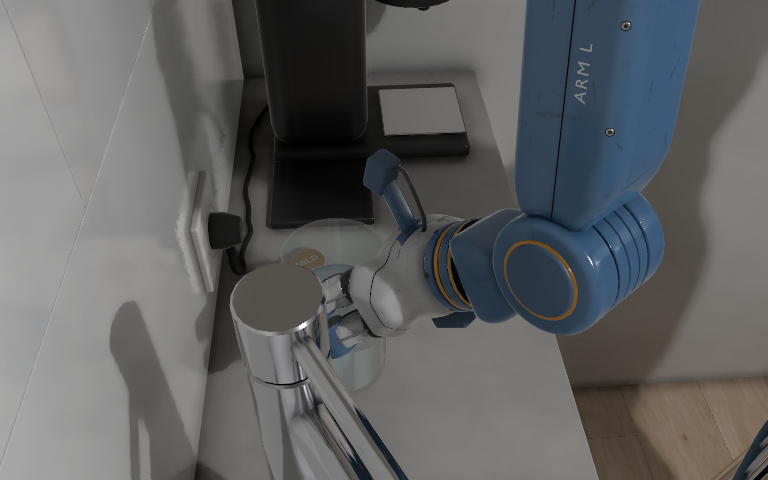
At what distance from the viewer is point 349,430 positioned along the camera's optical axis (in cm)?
27.3

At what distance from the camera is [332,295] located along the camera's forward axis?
0.496 meters

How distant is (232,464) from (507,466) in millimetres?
236

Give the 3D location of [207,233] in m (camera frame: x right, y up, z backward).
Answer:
(-0.163, 0.006, -0.655)

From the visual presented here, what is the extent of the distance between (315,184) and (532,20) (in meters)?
0.557

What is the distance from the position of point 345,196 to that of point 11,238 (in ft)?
1.827

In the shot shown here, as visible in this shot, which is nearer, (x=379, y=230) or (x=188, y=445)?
(x=188, y=445)

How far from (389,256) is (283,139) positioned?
43.6 cm

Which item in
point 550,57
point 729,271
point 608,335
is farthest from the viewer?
point 608,335

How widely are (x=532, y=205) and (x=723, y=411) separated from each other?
1546 millimetres

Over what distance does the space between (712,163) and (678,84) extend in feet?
3.295

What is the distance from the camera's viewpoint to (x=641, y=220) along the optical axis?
0.372 m

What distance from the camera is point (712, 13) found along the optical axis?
40.40 inches

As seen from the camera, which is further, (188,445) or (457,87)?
(457,87)

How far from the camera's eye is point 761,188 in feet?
4.204

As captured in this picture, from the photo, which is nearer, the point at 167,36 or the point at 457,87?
the point at 167,36

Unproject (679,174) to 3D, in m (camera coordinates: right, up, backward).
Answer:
(0.518, 0.115, -1.243)

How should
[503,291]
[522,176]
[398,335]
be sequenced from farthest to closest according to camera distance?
[398,335], [503,291], [522,176]

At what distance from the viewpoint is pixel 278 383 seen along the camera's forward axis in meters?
0.321

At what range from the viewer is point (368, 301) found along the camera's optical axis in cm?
46.8

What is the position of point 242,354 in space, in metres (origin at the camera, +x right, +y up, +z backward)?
(-0.064, -0.052, -0.322)

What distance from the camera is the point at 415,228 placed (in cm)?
48.2

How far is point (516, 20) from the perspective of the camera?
1.011 metres
